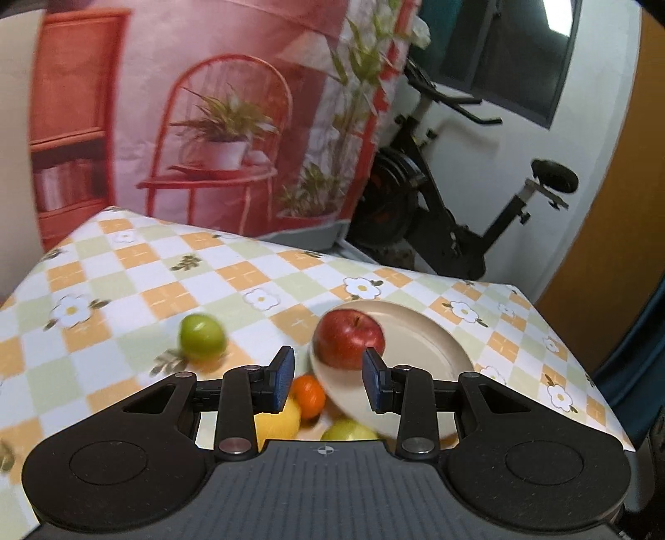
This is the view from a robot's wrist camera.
Give me the range from the camera to point x=535, y=101.
a) 1070 millimetres
b) 1823 millimetres
c) 5291 millimetres
d) 3105 millimetres
=> a
Between point x=144, y=348 and point x=575, y=277, how much farther out is the latter?
a) 756 millimetres
b) 239 millimetres
c) 1343 millimetres
d) 425 millimetres
=> d
Along the viewing direction, how far away is point x=562, y=183?
a) 831 millimetres
b) 445 millimetres
=> a
Estimate the distance from the camera to point x=116, y=132.
a) 522 millimetres
b) 315 millimetres
=> a
depth of point x=186, y=102
a) 398 millimetres
b) 168 millimetres
c) 258 millimetres
d) 612 millimetres
=> d
